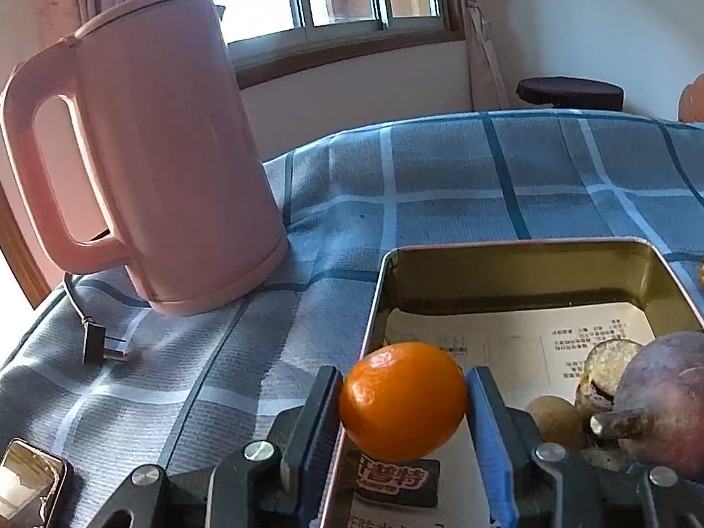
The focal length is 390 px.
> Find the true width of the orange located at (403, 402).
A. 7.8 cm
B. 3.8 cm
B
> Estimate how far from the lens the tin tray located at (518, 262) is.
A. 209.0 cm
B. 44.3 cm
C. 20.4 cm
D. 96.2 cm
C
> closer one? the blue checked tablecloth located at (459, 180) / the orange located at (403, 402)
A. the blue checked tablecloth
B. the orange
B
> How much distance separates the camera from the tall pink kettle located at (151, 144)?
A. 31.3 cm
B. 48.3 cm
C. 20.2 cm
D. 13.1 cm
C
